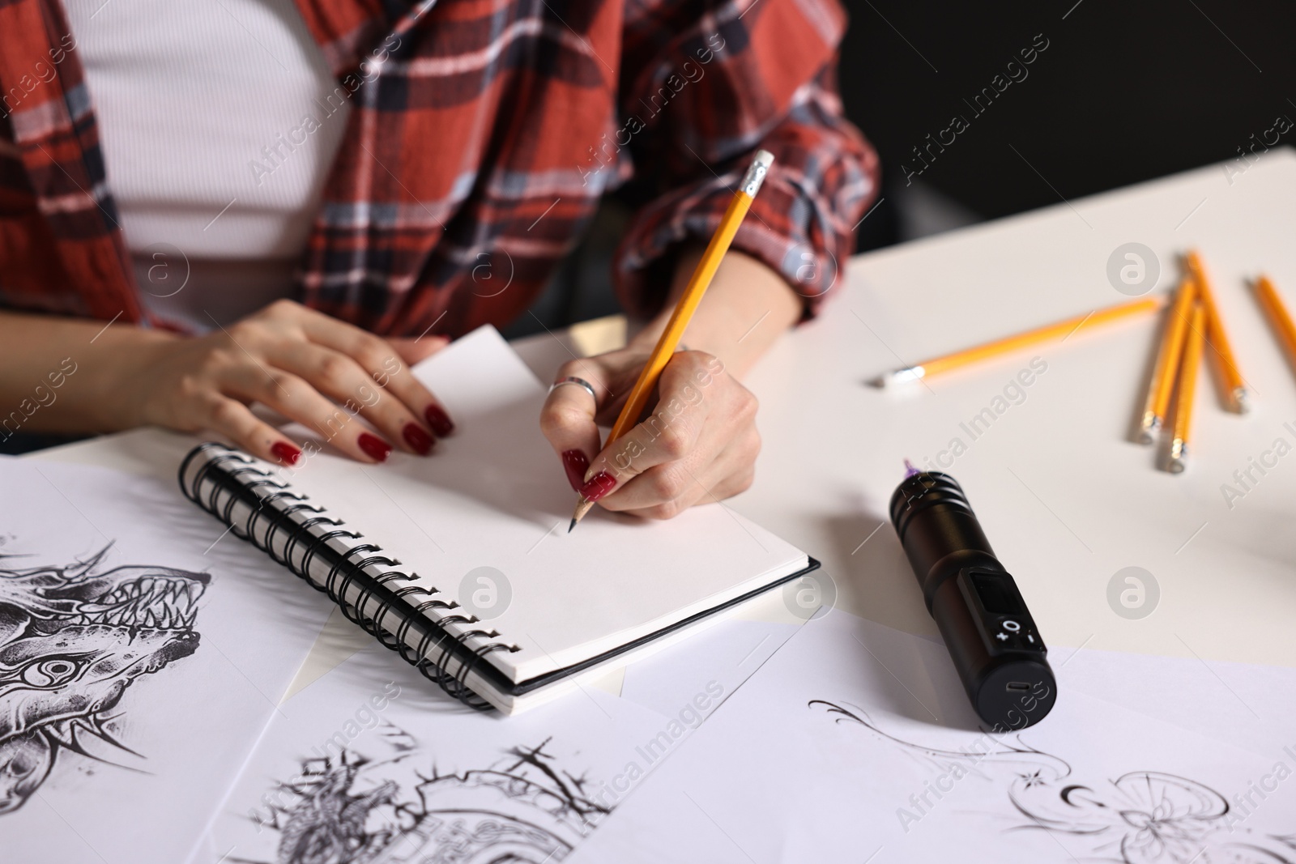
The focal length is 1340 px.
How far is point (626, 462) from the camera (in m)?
0.517
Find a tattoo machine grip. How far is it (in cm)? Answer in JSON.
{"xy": [974, 604], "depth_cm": 47.9}
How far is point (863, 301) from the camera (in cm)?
72.3
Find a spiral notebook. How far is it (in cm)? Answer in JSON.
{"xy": [492, 544], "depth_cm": 52.0}
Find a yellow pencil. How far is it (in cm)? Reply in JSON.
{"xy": [684, 308], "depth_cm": 53.7}
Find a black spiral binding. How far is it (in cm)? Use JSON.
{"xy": [345, 572], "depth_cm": 50.1}
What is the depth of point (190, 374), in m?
0.605
